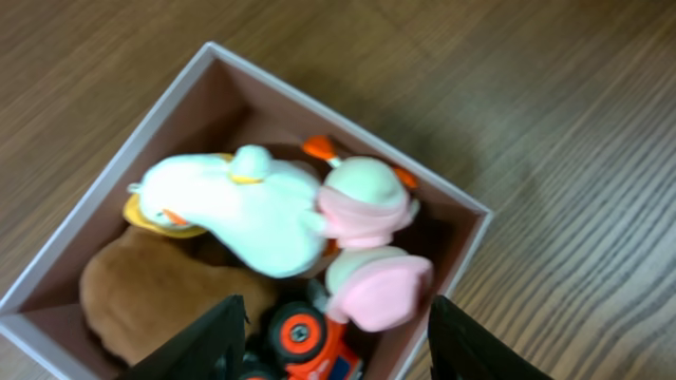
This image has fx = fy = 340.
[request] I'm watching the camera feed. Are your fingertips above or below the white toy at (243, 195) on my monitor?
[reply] Below
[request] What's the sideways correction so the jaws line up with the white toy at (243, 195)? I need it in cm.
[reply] Left: 5.5 centimeters
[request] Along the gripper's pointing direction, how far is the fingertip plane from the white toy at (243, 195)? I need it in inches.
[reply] ~4.2 inches
